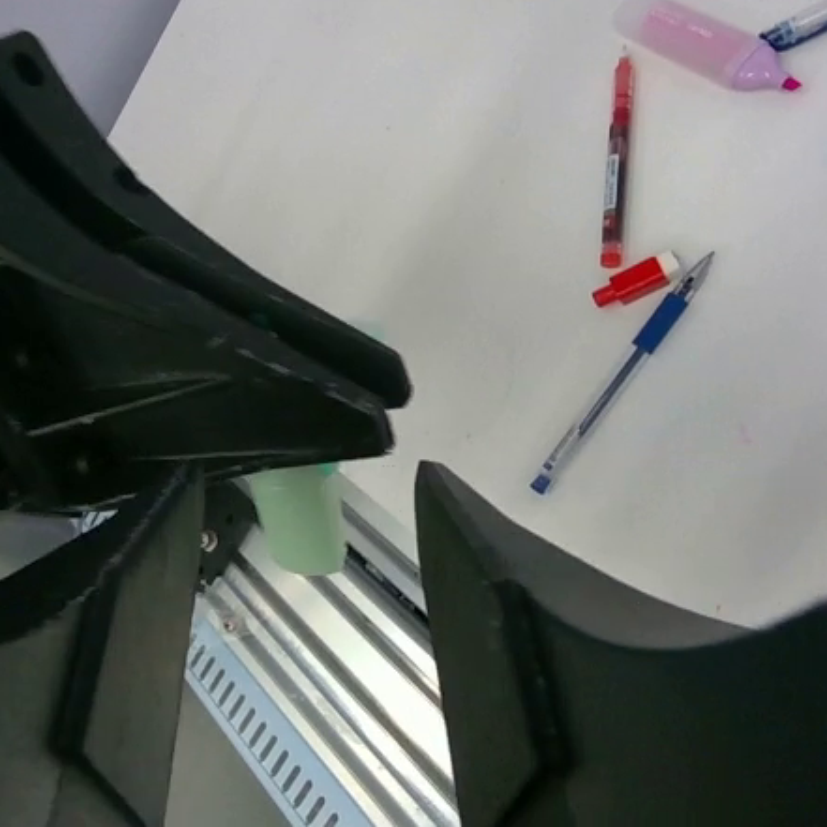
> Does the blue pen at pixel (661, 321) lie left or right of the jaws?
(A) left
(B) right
B
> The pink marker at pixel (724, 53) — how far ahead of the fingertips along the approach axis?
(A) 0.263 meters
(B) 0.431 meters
A
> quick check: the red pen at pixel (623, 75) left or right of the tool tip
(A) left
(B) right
B
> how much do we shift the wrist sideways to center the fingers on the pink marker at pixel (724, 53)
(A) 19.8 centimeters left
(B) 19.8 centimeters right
B
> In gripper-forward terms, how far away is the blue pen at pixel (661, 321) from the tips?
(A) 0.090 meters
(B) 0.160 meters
B
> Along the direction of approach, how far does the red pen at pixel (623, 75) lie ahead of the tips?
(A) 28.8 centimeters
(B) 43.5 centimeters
A
